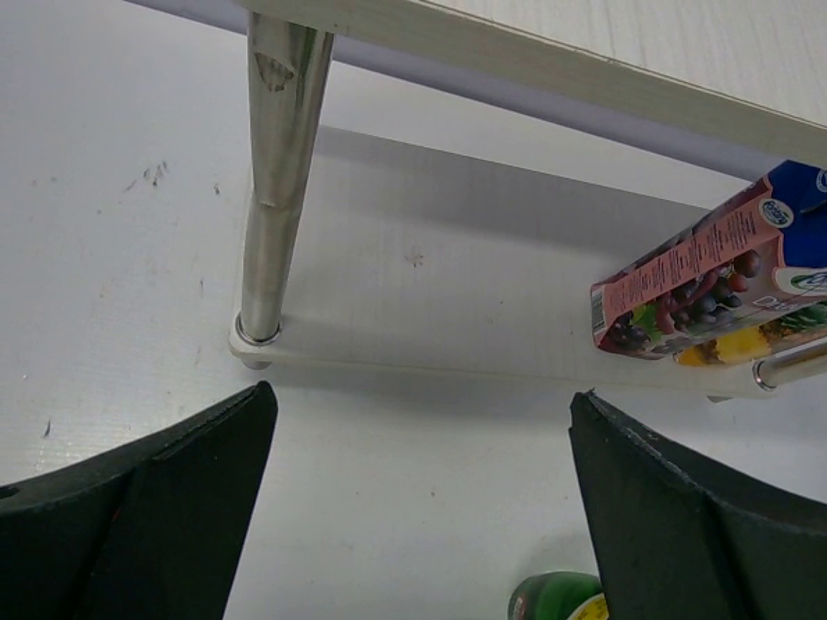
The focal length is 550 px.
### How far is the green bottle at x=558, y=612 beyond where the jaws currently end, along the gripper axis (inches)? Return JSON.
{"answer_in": 0.3}

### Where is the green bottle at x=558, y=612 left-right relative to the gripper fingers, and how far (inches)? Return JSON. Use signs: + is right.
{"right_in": 3.3}

